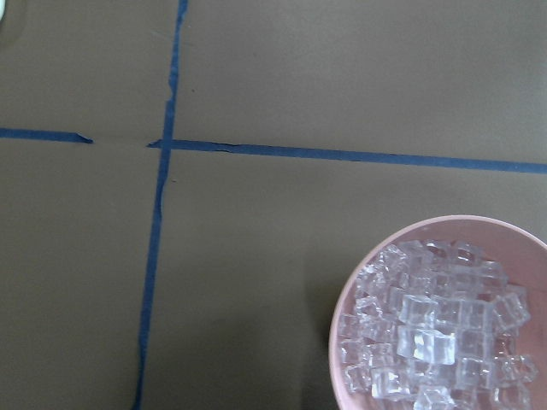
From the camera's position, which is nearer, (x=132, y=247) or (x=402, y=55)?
(x=132, y=247)

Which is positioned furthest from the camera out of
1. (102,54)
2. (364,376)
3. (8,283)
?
(102,54)

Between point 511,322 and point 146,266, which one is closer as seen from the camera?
point 511,322

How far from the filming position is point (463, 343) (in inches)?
12.94

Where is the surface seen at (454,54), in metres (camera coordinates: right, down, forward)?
(0.189, -0.157, 0.415)

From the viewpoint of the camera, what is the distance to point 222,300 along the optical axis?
1.257ft

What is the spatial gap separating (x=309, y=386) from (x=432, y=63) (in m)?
0.349

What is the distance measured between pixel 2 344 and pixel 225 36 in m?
0.375

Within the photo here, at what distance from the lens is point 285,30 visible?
0.415 m

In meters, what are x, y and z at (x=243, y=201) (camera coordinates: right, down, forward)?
(-0.031, -0.003, 0.394)

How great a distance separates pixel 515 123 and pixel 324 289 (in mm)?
263

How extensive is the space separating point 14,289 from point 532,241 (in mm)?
458

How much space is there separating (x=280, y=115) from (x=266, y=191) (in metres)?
0.080

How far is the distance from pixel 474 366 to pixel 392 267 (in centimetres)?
10.5

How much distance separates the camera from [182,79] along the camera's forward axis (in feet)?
1.334

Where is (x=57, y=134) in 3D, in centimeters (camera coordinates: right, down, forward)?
(-21.8, -7.0, 39.8)

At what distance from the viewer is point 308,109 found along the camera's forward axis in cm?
40.6

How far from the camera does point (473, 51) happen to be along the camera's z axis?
416mm

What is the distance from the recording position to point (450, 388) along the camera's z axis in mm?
325

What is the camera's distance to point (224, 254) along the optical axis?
15.27 inches

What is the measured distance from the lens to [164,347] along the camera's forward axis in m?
0.378

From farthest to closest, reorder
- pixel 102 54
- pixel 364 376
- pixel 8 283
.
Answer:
pixel 102 54 > pixel 8 283 > pixel 364 376

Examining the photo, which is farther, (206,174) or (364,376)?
(206,174)
